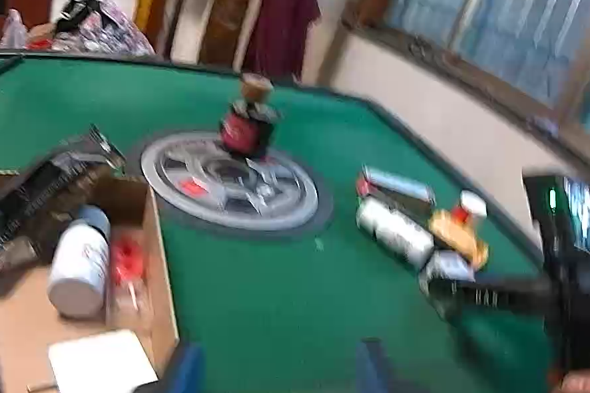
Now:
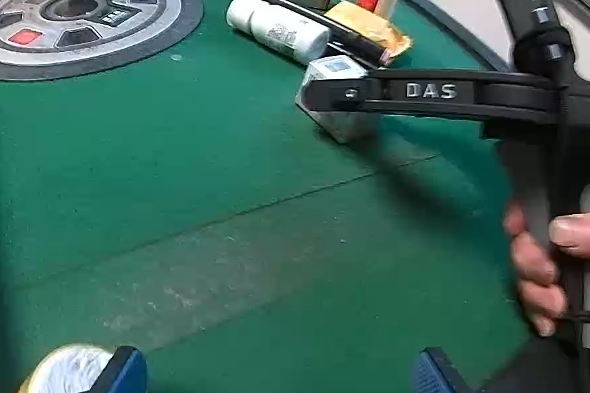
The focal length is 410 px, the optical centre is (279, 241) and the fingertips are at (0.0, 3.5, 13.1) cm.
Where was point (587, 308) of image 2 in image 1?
out of view
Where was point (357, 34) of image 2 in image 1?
[452, 246]
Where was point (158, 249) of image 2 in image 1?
[315, 391]
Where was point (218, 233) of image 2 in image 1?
[357, 385]
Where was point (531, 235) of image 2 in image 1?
[555, 389]
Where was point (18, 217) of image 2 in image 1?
[203, 343]
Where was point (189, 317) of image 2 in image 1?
out of view
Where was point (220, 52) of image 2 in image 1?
[350, 246]
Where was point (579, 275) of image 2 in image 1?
out of view
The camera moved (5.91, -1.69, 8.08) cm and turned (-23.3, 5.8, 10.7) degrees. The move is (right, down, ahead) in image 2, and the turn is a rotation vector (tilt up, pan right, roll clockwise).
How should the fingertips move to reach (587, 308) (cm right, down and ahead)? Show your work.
Match in image 1: out of view, so can't triangulate
Depth ≈ 16.4 cm
Right of the camera ≈ 15.7 cm
Down from the camera ≈ 3.4 cm
Offset = (right, down, depth) - fingertips = (15.7, 3.4, 16.4) - (0.0, 3.5, 13.1) = (15.7, -0.1, 3.3) cm
Between the fingers? no
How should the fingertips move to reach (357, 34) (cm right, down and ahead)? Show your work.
Match in image 1: (452, 246)
Lens distortion: too large to triangulate
Depth ≈ 29.3 cm
Right of the camera ≈ 6.2 cm
Down from the camera ≈ -16.5 cm
Offset = (right, down, depth) - fingertips = (6.2, -16.5, 29.3) - (0.0, 3.5, 13.1) = (6.2, -20.0, 16.2) cm
Between the fingers? no
